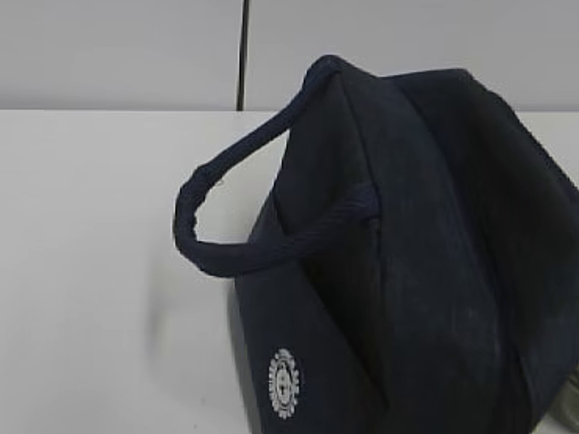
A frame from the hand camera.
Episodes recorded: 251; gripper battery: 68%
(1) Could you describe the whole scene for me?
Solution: A dark navy fabric bag with a thick rope handle sits on a plain white surface. A small white emblem is printed on its side. Behind it is a pale background with a thin dark vertical line near the top.
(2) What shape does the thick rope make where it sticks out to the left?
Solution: It makes a rounded, curved loop.
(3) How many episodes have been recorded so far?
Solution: So far, 251 episodes have been recorded.
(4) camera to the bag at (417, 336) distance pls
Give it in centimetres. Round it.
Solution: 30 cm
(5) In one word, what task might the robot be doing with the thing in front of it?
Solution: Unclear
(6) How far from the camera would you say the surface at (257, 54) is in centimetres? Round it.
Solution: 68 cm
